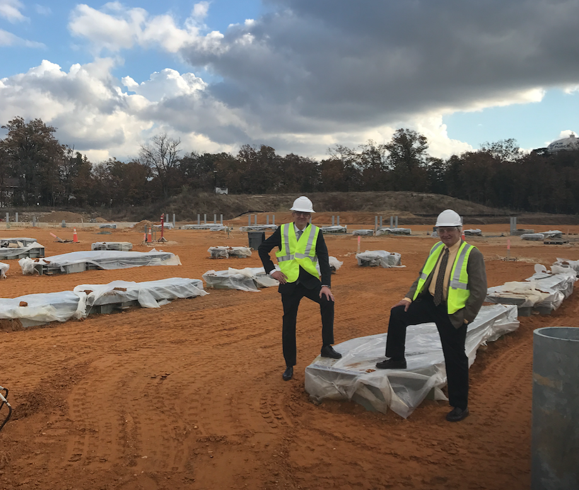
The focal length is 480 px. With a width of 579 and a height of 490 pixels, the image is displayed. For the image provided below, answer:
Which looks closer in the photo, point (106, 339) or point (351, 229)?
point (106, 339)

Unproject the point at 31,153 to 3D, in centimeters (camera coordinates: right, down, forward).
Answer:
(-3506, -1237, 6450)

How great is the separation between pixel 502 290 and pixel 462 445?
6199 mm

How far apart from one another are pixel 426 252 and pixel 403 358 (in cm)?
1853

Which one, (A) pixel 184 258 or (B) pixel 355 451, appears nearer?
(B) pixel 355 451

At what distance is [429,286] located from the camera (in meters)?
4.20

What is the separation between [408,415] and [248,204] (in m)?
62.6

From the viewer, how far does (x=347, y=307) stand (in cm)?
954

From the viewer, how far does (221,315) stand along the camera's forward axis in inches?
334

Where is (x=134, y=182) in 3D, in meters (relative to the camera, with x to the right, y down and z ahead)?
(-23.22, -9.41, 71.25)

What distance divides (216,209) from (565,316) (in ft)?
184

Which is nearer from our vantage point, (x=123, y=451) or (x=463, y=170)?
(x=123, y=451)

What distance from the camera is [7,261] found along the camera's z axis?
53.5 ft

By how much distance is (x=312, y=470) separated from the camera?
3297 millimetres

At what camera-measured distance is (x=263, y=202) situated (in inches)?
2645

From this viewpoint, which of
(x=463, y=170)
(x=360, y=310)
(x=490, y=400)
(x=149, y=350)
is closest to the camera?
(x=490, y=400)

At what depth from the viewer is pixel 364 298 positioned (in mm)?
10477

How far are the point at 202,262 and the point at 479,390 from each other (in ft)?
43.0

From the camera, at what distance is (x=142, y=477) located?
3197mm

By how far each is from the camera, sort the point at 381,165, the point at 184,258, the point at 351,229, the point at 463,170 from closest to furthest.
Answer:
the point at 184,258
the point at 351,229
the point at 463,170
the point at 381,165

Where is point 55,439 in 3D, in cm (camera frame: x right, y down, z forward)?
(-183, 152, 371)

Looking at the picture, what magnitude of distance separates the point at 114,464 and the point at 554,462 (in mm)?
2818

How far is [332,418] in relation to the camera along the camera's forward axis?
4.12 m
